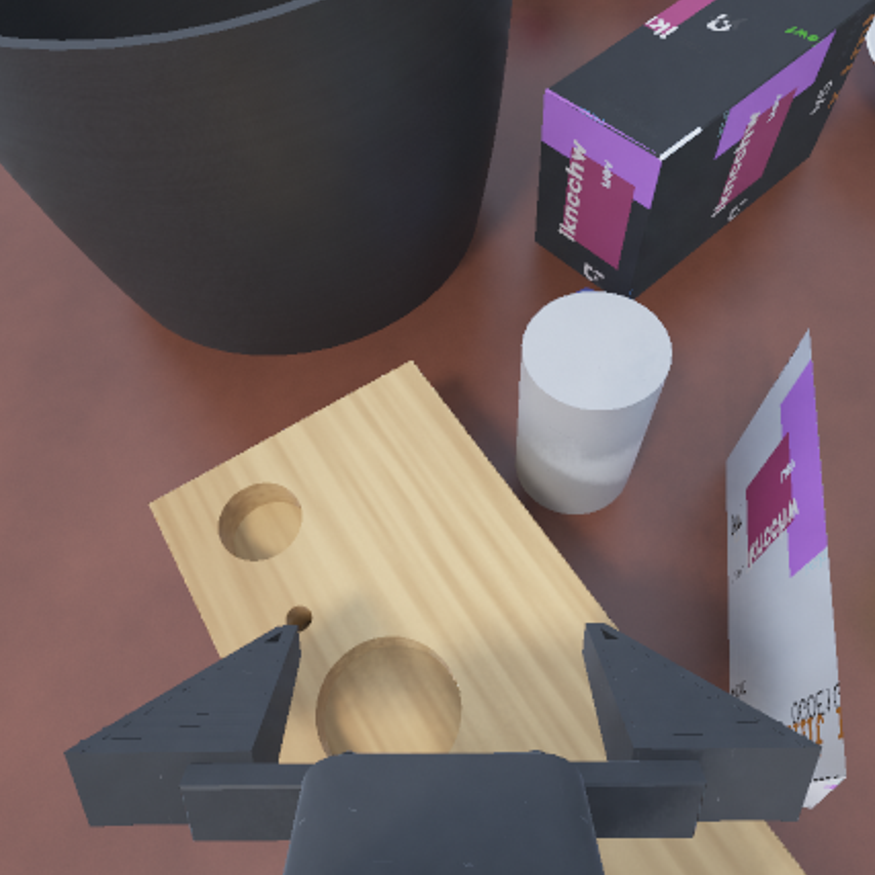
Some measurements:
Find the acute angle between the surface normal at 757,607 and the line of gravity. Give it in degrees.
90°

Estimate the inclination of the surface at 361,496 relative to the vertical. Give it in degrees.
90°

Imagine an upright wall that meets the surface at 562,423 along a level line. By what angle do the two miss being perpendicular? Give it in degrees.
90°

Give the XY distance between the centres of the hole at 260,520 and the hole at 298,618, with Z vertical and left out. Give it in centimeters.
3.8 cm

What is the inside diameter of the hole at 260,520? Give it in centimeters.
2.9 cm

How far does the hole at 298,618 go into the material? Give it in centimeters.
1.7 cm

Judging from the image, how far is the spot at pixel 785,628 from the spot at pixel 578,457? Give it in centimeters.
8.3 cm

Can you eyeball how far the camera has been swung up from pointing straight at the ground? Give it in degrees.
31°

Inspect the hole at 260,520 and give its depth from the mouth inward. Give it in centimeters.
1.6 cm

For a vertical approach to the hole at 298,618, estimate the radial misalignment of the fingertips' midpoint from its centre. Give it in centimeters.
4.9 cm

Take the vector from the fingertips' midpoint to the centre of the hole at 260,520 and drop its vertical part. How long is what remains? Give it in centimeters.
8.0 cm

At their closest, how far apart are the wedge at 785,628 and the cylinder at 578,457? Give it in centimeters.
3.9 cm

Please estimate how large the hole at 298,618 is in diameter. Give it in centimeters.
0.8 cm

